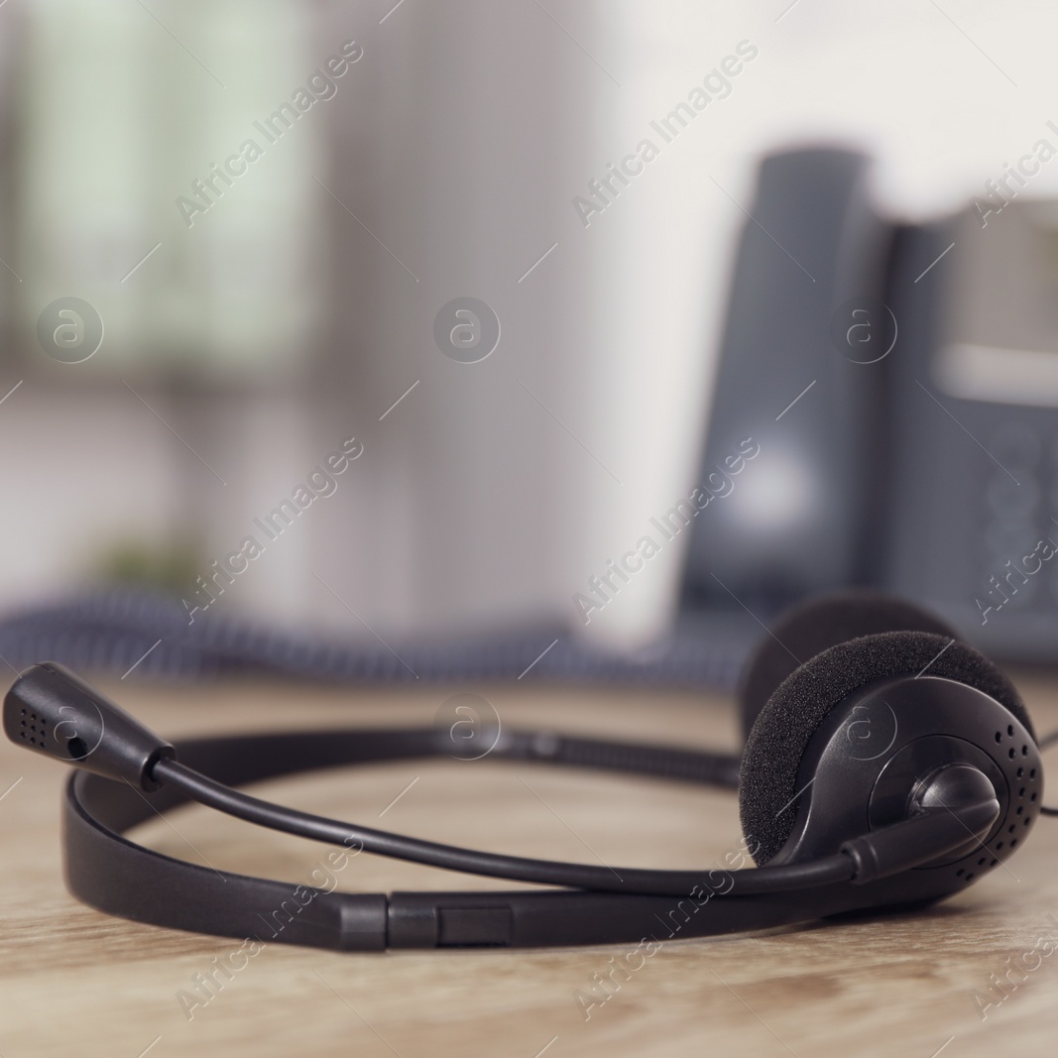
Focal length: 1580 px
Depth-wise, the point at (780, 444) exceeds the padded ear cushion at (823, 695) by 23 centimeters.
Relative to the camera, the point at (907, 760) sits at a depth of 26 centimeters.
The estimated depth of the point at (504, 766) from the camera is 36 centimeters.
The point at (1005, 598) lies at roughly 46 centimeters from the camera.
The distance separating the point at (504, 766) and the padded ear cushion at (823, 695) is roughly 12 centimeters.
